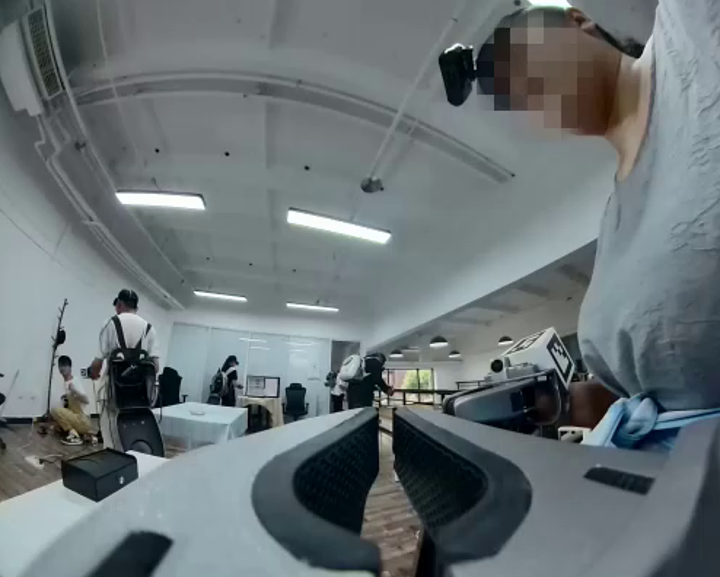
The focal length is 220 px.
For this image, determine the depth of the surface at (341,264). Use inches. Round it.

180 inches

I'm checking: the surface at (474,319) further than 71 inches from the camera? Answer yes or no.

yes

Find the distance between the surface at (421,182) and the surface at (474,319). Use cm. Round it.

327 centimeters

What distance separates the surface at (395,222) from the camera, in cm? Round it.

340 centimeters

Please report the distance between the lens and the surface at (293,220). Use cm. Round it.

242 centimeters

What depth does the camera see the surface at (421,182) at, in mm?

2697 millimeters

